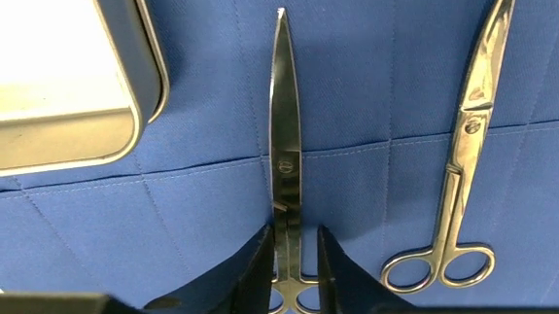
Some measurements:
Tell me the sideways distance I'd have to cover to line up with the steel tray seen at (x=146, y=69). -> Left 3.2 centimetres
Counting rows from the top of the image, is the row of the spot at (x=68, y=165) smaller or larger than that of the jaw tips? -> Smaller
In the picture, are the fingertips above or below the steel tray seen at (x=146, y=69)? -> Below
